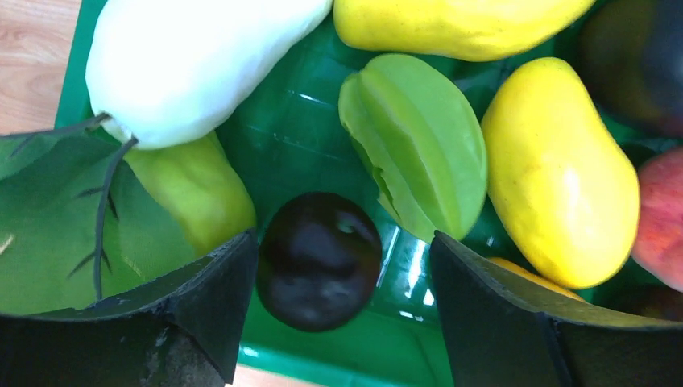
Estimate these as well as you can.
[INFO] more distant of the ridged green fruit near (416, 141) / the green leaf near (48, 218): ridged green fruit
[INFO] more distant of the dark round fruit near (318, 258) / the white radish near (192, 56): dark round fruit
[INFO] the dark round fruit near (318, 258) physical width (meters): 0.052
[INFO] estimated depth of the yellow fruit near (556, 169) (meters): 0.152
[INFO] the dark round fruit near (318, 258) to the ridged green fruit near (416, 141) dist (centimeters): 6.1
